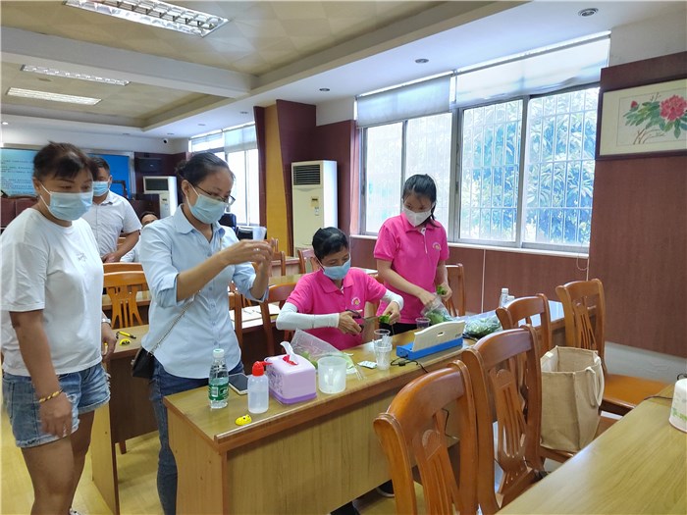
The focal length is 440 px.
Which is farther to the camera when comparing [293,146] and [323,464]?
[293,146]

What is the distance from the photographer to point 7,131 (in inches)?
324

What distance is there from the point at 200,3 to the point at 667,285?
414 centimetres

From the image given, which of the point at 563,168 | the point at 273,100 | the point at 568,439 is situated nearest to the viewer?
the point at 568,439

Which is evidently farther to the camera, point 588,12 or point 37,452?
point 588,12

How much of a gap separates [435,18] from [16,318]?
11.8 ft

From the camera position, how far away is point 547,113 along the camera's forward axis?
4023 millimetres

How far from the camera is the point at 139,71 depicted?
188 inches

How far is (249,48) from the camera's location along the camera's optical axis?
14.9 feet

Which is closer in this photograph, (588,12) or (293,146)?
(588,12)

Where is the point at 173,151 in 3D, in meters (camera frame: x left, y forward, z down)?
(3.88, 9.97, -2.41)

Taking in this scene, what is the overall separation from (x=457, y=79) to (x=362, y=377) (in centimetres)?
396

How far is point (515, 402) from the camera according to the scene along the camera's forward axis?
130cm

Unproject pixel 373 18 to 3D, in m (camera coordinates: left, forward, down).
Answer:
(-0.26, 3.79, -2.08)

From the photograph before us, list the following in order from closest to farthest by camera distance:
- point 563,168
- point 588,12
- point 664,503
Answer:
point 664,503, point 588,12, point 563,168

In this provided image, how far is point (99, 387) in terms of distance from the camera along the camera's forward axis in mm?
1498

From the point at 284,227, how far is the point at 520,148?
11.5 feet

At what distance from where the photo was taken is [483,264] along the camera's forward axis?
14.2 ft

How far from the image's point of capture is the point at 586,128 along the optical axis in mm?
3779

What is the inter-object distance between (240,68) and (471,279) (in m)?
3.66

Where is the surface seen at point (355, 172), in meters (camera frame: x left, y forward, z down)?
(-0.16, 5.82, -1.14)

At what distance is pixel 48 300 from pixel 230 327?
0.54m

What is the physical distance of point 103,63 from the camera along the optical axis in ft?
14.9
